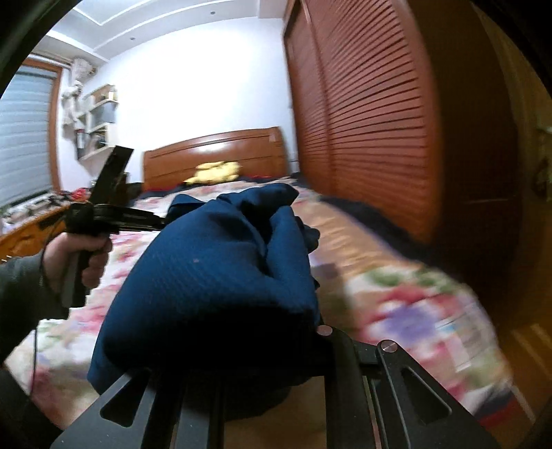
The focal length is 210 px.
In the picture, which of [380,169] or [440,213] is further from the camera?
[380,169]

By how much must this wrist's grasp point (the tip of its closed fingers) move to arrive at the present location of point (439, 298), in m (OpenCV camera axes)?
(0.228, 0.052, 0.091)

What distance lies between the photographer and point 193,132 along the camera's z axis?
1843mm

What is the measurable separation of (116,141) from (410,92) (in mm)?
2574

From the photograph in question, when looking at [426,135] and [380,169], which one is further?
[380,169]

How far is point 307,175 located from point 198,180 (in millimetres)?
887

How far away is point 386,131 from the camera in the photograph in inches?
19.31

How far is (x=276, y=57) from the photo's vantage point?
1.65 meters

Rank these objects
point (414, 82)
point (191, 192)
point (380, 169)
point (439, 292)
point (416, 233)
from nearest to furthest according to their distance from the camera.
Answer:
point (439, 292), point (414, 82), point (416, 233), point (380, 169), point (191, 192)

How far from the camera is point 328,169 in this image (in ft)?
3.48

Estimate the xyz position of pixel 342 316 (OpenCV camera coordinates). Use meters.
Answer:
(0.081, 0.097, 0.234)

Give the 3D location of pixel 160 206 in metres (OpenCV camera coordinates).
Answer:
(-0.793, -0.200, 1.348)

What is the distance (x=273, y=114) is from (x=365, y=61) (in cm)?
156.3

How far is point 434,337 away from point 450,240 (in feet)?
0.91

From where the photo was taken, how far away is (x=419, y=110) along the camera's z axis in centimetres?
33.3

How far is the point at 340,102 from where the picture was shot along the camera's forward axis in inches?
28.59

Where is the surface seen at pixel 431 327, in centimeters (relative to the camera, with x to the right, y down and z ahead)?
(18.4, 10.8, 18.1)

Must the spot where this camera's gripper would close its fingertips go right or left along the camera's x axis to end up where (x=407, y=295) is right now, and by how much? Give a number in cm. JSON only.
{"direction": "right", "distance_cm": 18.1}

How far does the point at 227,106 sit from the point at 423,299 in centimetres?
217.3

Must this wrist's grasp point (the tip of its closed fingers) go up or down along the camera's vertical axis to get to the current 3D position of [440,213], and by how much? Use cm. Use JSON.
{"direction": "up", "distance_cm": 8.3}

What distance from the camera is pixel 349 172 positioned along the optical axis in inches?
31.80

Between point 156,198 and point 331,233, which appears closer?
point 331,233

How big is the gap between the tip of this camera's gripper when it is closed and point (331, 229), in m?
0.35

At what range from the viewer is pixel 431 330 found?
0.18 metres

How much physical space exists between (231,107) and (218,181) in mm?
810

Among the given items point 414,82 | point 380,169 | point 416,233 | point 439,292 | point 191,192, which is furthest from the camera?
point 191,192

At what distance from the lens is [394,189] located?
51.7 cm
